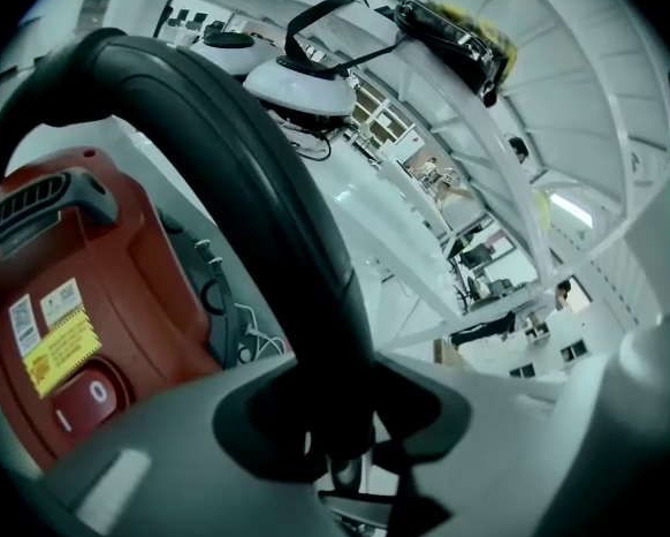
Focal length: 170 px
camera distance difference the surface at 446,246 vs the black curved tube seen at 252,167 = 34.9 inches
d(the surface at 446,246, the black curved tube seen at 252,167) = 44.4 inches
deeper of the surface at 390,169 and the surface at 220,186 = the surface at 390,169
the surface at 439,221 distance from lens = 38.0 inches
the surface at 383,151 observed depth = 158.1 inches
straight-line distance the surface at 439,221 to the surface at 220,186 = 46.3 inches
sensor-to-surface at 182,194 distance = 20.0 inches
